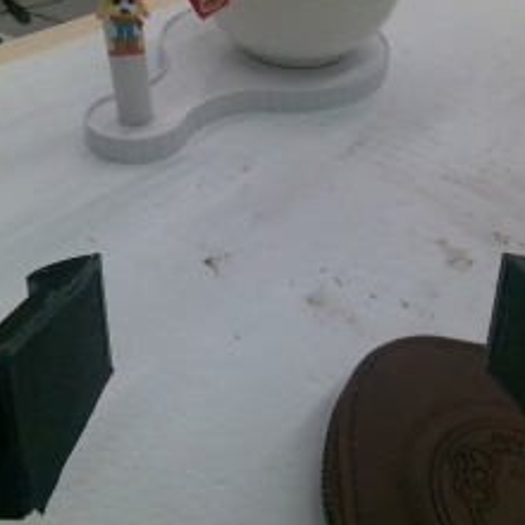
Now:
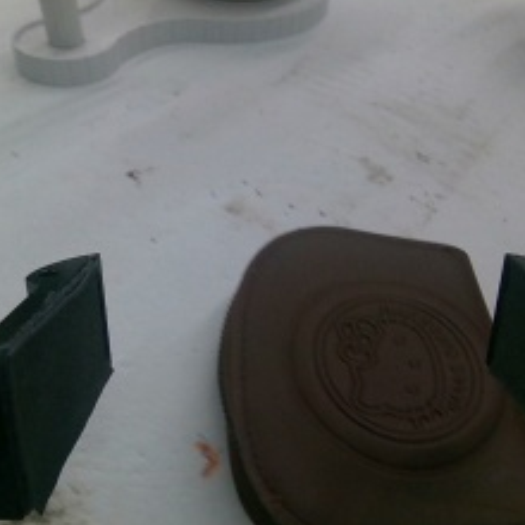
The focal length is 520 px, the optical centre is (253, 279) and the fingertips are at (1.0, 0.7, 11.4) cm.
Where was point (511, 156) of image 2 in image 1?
out of view
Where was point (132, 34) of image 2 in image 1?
[199, 108]
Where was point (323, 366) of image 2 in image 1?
[441, 505]
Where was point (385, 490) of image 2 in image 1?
out of view
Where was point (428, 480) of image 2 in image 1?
out of view
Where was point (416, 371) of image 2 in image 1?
out of view
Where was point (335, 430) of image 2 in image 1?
out of view
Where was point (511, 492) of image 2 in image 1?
out of view
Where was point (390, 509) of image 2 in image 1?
out of view
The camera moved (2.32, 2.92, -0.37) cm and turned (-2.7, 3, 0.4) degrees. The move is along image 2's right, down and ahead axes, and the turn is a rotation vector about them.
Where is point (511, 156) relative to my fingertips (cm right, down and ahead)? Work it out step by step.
In image 1: out of view, so can't triangulate
Depth by eye: about 27.8 cm
Right of the camera = (x - centre x) * depth / focal length = (511 - 253) * 27.8 / 520 = 13.8 cm
Down from the camera = (y - centre y) * depth / focal length = (156 - 279) * 27.8 / 520 = -6.6 cm
Offset = (right, down, depth) - fingertips = (13.8, -6.6, 27.8) - (1.0, 0.7, 11.4) = (12.8, -7.3, 16.4) cm
Between the fingers? no
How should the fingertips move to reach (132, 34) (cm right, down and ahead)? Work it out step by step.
In image 1: (199, 108)
Lens distortion: small
Without the rotation = (199, 108) rotated by (2.7, -3, -0.4) degrees = (169, 80)
Disparity in y = 80 - 34 = 46 px
Pixels from centre = 80 - 279 = -199 px
Depth = (focal length * move down - pixels from centre * move ahead) / disparity = (520 * 2.92 - (-199) * (-0.37)) / 46 = (1518.4 - 73.63) / 46 = 1444.77 / 46 = 31.4 cm
Right of the camera: about -7.4 cm
Down from the camera: about -15.0 cm
Offset = (right, down, depth) - fingertips = (-7.4, -15.0, 31.4) - (1.0, 0.7, 11.4) = (-8.4, -15.7, 20.0) cm
Between the fingers? no
